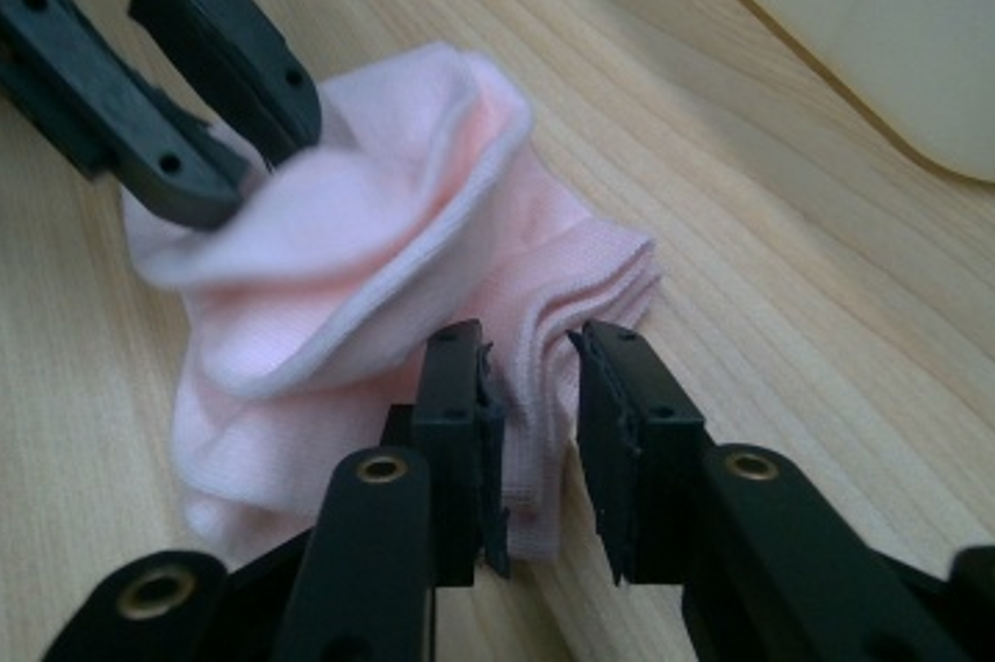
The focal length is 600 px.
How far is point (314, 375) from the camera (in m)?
0.086
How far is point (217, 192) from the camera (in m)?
0.094
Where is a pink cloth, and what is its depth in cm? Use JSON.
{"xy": [411, 231], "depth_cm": 8.8}
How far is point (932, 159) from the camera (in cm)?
14.6
